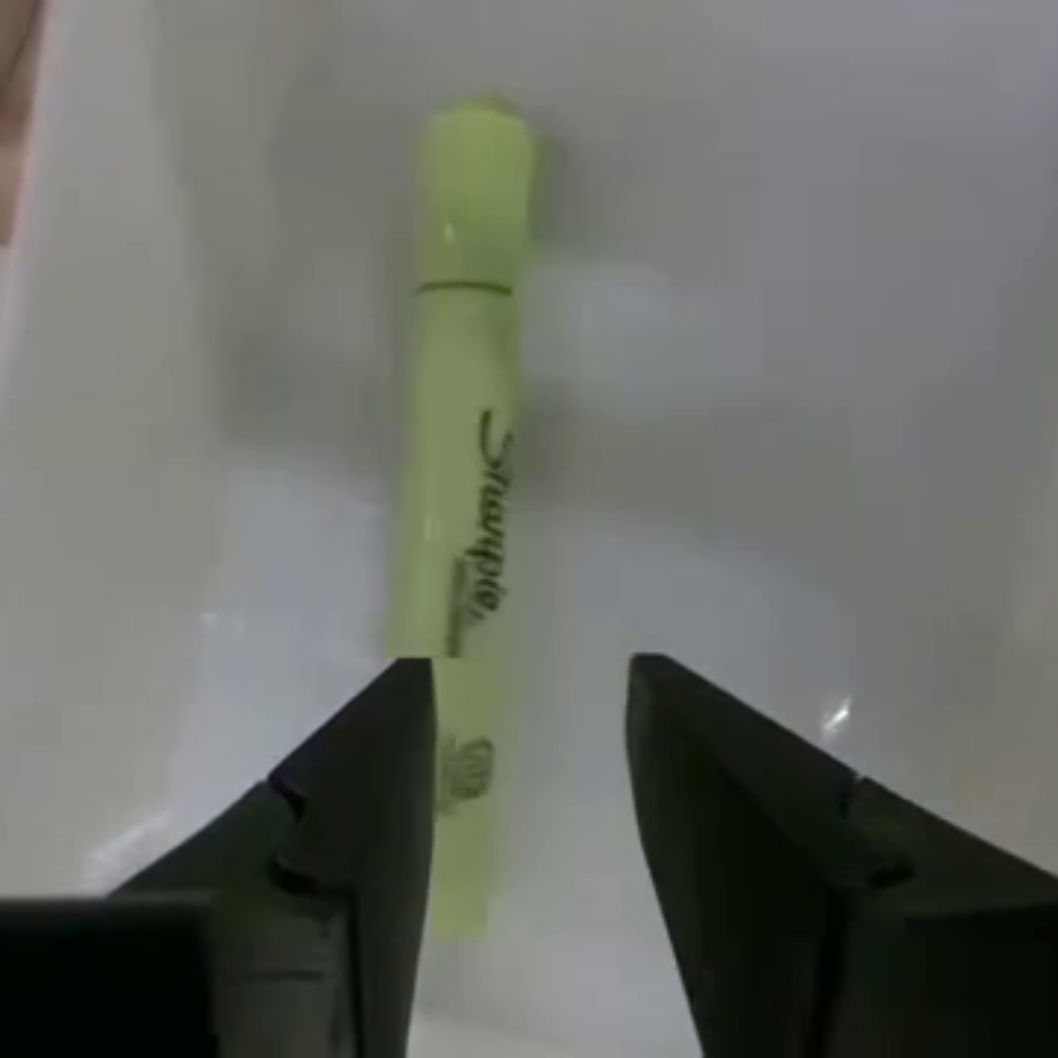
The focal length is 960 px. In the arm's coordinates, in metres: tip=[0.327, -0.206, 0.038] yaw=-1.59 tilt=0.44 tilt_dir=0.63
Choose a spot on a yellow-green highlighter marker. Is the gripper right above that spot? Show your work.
Yellow-green highlighter marker: at (462, 498)
Where the gripper would land: (590, 647)
Gap right in the picture ~ -0.015 m
Gap up in the picture ~ 0.023 m
Picture right, in the arm's axes = (cos(yaw), sin(yaw)) = (cos(-1.59), sin(-1.59)) = (-0.019, -1.000)
Picture up, in the arm's axes = (-sin(yaw), cos(yaw)) = (1.000, -0.019)
Move = gap right * picture right + gap up * picture up = -0.015 * (-0.019, -1.000) + 0.023 * (1.000, -0.019) = (0.023, 0.015) m
New position = tip + move = (0.327, -0.206) + (0.023, 0.015) = (0.350, -0.191) m
Distance to move = sqrt(0.023**2 + 0.015**2) = 0.027 m
Lined up (within 0.02 m)? 0.027 >= 0.02, so no
